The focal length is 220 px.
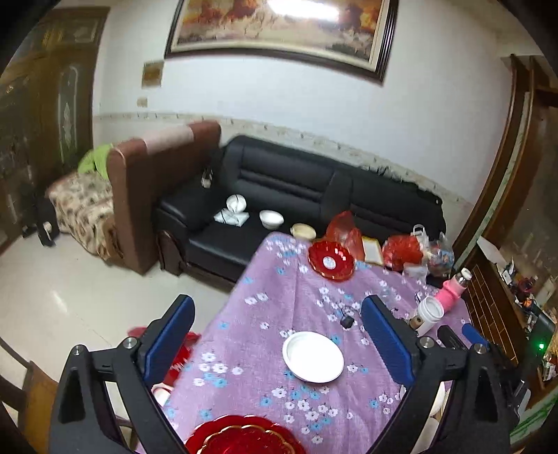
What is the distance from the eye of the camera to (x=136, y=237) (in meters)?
1.121

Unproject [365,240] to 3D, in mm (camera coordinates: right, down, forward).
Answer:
(607, 36, 1413)

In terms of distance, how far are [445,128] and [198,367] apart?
2.025 m

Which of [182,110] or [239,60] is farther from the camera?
[182,110]

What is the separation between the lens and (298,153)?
147.7cm

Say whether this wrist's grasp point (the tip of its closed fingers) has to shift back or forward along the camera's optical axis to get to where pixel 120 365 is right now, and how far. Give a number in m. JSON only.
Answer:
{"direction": "back", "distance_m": 0.082}

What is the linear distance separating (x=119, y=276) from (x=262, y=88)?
178.8cm

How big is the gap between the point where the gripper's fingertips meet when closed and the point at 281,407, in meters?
0.353

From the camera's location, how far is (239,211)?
147.2cm

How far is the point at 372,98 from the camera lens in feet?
4.046

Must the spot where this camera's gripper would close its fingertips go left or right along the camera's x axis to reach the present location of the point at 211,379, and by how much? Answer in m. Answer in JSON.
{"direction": "left", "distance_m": 0.128}

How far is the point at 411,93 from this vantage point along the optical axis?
111.1 centimetres

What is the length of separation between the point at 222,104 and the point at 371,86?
1197 mm

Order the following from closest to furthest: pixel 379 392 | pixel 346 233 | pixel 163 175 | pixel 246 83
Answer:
pixel 379 392
pixel 346 233
pixel 163 175
pixel 246 83

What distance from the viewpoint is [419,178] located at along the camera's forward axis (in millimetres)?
1441

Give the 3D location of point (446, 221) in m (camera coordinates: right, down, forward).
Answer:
(1.533, -0.129, 1.519)

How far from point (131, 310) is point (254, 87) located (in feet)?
6.038

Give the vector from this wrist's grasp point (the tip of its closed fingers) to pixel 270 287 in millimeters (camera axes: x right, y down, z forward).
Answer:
(-22, 104, 433)

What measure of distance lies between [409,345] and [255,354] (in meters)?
0.406

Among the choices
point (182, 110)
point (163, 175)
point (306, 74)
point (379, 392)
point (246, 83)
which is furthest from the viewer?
point (182, 110)

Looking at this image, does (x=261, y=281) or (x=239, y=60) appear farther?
(x=239, y=60)

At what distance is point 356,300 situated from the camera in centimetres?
58.2

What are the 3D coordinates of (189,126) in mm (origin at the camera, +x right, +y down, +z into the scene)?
(-620, -752, 1260)

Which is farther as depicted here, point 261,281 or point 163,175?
point 163,175

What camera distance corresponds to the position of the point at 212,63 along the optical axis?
1310mm

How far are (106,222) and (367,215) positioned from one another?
1825mm

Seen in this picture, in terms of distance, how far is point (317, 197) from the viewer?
146.2cm
